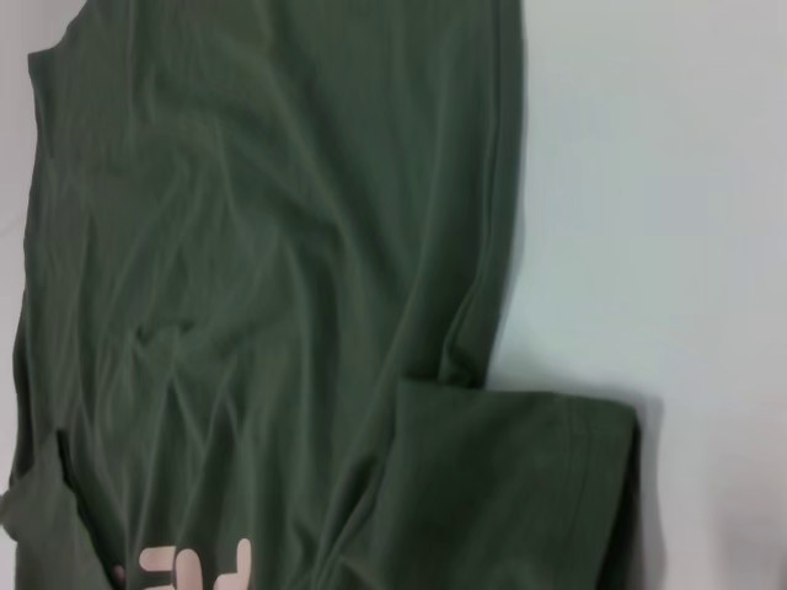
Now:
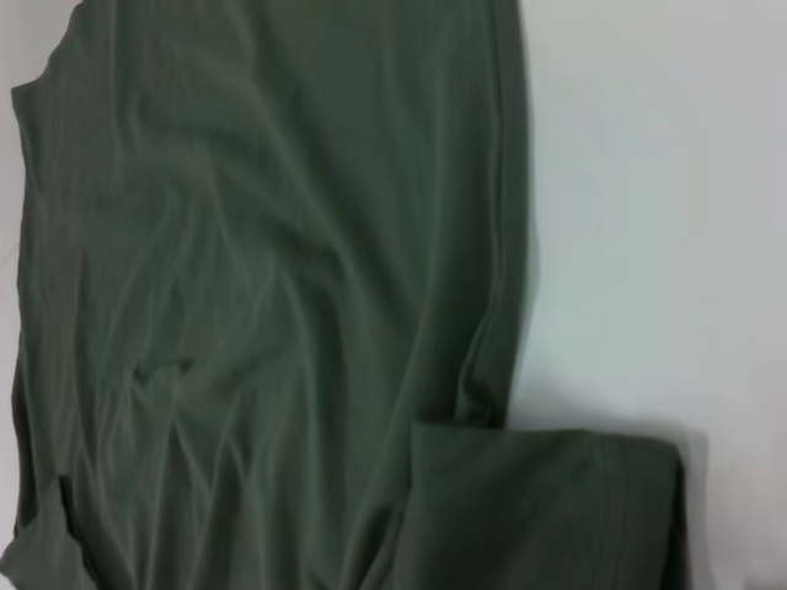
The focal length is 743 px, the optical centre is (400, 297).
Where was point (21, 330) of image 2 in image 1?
[25, 289]
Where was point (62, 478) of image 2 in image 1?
[59, 432]
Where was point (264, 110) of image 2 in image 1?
[277, 88]
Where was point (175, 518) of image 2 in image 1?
[169, 469]
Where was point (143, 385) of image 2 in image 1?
[144, 345]
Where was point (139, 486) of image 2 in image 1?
[136, 439]
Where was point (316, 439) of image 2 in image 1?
[308, 397]
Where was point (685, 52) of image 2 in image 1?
[666, 55]
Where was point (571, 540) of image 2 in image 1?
[535, 490]
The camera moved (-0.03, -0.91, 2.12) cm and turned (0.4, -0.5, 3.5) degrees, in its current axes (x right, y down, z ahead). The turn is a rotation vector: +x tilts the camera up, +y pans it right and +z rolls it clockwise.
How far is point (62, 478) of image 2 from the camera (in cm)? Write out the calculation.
Match in image 1: (59, 432)
Lens distortion: small
Without the rotation = (59, 432) rotated by (-0.4, 0.5, -3.5) degrees = (75, 457)
Parallax in y = 457 - 478 = -21 px
Pixels from centre = 457 - 297 = 160 px
Depth = (focal length × move down - pixels from centre × move ahead) / parallax = (743 × (-0.91) - 160 × 2.12) / (-21) = (-676.13 - 339.2) / (-21) = -1015.33 / (-21) = 48.3 cm
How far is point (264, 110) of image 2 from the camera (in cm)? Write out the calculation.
Match in image 1: (277, 88)
Lens distortion: small
Without the rotation = (277, 88) rotated by (-0.4, 0.5, -3.5) degrees = (272, 102)
Parallax in x = 272 - 264 = 8 px, too small to triangulate
Depth ≈ 36.5 cm
